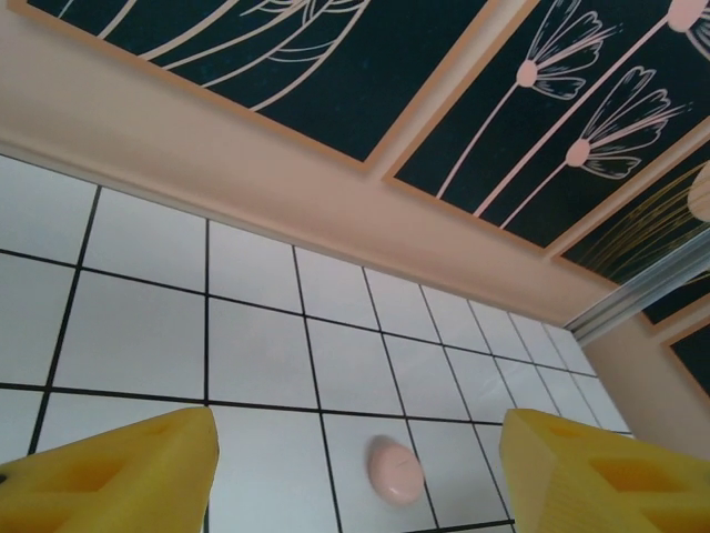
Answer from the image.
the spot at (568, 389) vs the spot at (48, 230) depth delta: 33.2 cm
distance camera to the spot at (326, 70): 39.6 cm
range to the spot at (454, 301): 63.6 cm
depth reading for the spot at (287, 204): 49.9 cm
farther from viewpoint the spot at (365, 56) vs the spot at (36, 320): the spot at (365, 56)
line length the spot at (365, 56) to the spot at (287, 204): 18.1 cm
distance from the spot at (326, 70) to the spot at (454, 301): 37.1 cm
